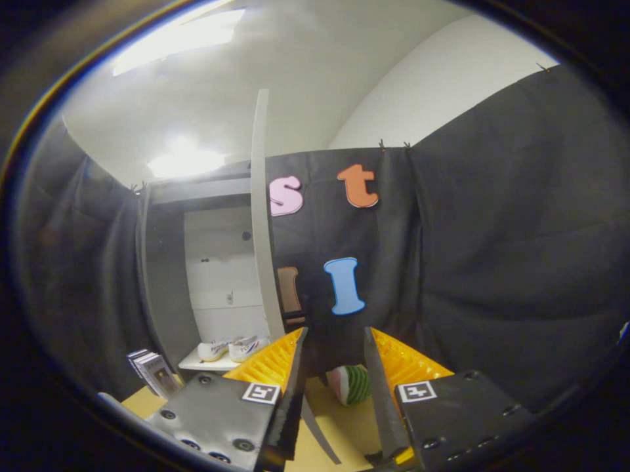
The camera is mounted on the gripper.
Weighing point (x=254, y=324) against point (x=406, y=138) for camera distance, the nearer is point (x=254, y=324).
Between point (x=205, y=365) and point (x=285, y=259), the one that comes first in depth is point (x=205, y=365).
Out of point (x=317, y=312) and point (x=318, y=96), closest to the camera is point (x=317, y=312).
The vector from point (x=205, y=365) to point (x=318, y=96) has a length of 240.0cm.
